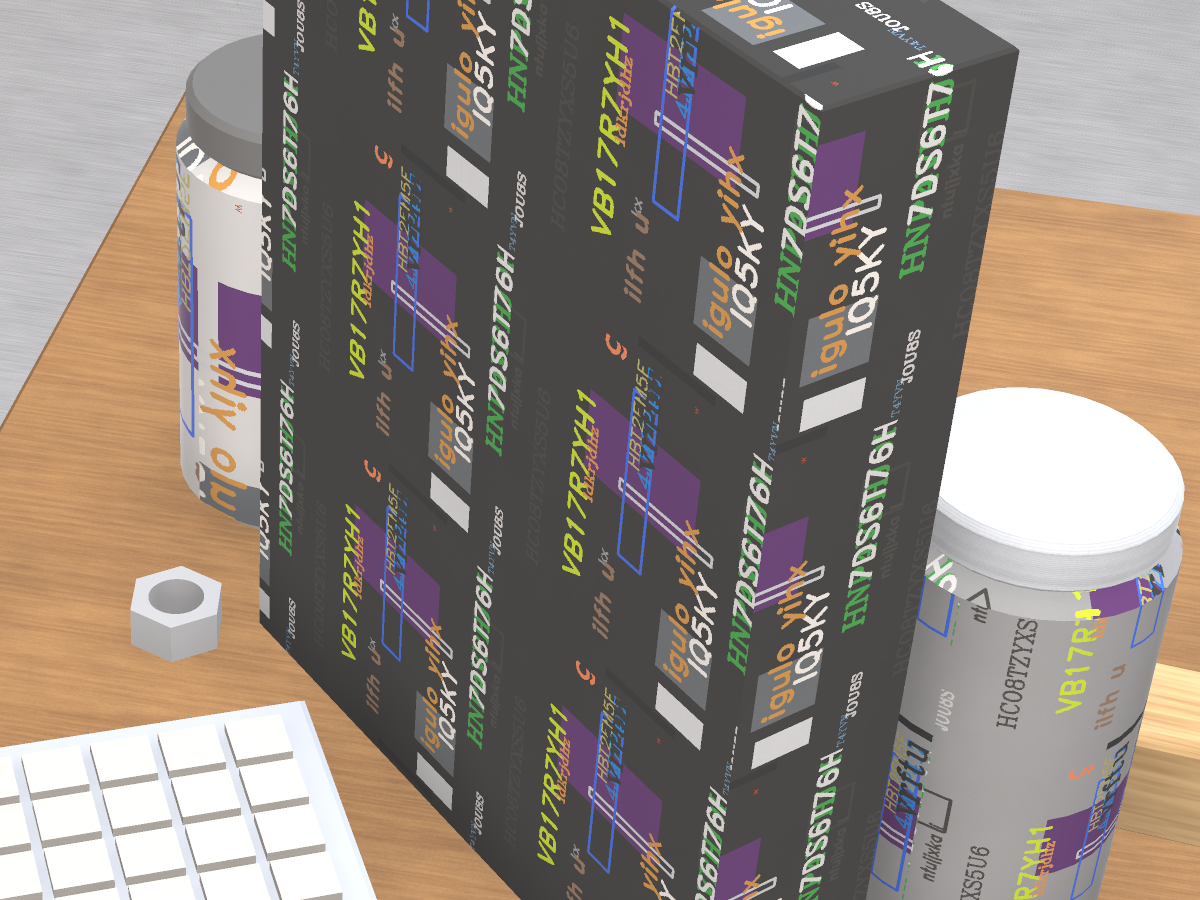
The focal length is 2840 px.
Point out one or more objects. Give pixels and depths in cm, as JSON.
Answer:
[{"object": "jar", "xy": [1029, 651], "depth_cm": 69.9}]

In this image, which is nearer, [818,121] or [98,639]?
[818,121]

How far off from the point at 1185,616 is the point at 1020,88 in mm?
1756

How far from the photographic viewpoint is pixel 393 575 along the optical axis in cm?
78.1

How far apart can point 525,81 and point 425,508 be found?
14.7 cm

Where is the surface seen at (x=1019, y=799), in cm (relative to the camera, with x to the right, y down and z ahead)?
(10.7, 8.9, 72.8)

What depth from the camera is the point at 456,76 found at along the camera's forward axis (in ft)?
2.21

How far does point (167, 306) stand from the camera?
1002 mm

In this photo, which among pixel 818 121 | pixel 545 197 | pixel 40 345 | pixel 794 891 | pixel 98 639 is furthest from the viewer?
pixel 40 345

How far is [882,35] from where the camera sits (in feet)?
1.94

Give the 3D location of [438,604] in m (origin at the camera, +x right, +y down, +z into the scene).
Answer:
(-0.043, 0.042, 0.764)

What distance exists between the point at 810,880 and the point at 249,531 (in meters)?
0.26

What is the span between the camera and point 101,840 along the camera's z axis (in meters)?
0.76

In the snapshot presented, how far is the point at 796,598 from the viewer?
2.123 ft

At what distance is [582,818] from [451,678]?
0.200ft

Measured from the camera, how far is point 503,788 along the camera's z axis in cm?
76.6

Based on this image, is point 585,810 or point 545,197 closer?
point 545,197

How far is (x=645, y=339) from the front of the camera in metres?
0.64
